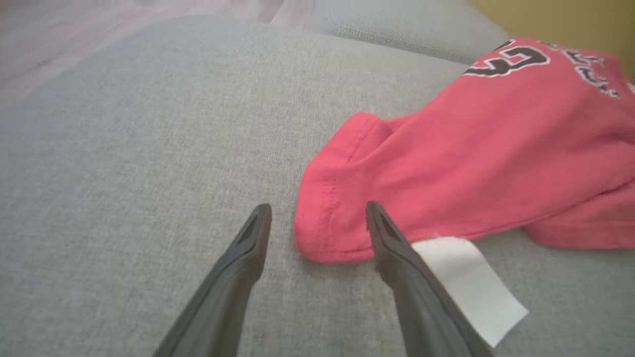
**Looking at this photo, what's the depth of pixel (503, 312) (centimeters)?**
11.3

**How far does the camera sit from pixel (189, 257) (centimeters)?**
11.0

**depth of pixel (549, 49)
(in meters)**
0.197

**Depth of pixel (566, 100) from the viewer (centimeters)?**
15.2

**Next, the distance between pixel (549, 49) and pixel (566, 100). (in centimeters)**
8.4

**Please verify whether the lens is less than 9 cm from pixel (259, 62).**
No.

